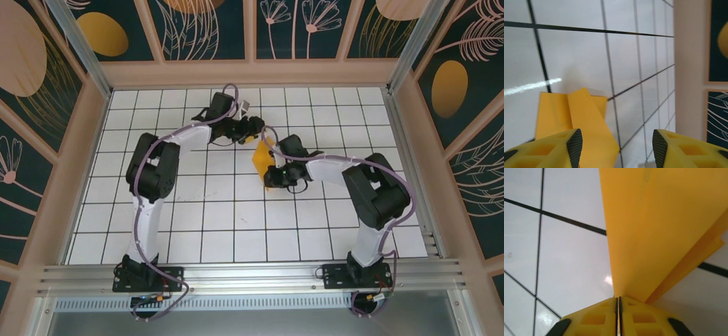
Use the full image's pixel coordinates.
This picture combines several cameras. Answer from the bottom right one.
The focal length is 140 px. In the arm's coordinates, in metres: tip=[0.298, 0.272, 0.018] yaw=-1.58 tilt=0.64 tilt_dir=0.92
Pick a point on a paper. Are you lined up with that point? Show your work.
Paper: at (661, 227)
Spot straight below the gripper: (623, 300)
Offset right in the picture: about 0.030 m
Offset up in the picture: about 0.048 m
Picture right, in the arm's axes = (cos(yaw), sin(yaw)) = (cos(-1.58), sin(-1.58)) = (-0.009, -1.000)
Picture up, in the arm's axes = (-sin(yaw), cos(yaw)) = (1.000, -0.009)
Move = offset right * picture right + offset up * picture up = 0.030 * (-0.009, -1.000) + 0.048 * (1.000, -0.009) = (0.048, -0.030) m
New position = tip + move = (0.298, 0.272) + (0.048, -0.030) = (0.346, 0.242) m
Length of the move = sqrt(0.048^2 + (-0.030)^2) = 0.057 m
Lined up (within 0.02 m)? 0.057 >= 0.02, so no
